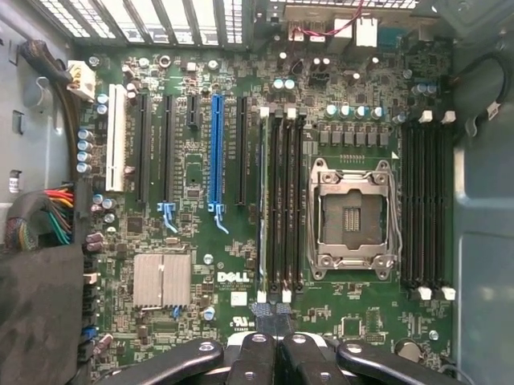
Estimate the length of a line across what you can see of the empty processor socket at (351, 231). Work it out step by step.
Physical span ≈ 8.4 cm
Edge pixels: (351, 170), (351, 269)
Apparent span = 269 − 170 = 99 px
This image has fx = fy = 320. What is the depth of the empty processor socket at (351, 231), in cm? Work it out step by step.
Depth = focal length × physical span ÷ apparent span = 320 × 8.4 ÷ 99 = 27.2 cm
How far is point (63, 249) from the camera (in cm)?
21.4
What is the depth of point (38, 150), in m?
0.225
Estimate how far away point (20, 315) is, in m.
0.171
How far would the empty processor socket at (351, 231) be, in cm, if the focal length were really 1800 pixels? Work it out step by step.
Depth = focal length × physical span ÷ apparent span = 1800 × 8.4 ÷ 99 = 152.7 cm
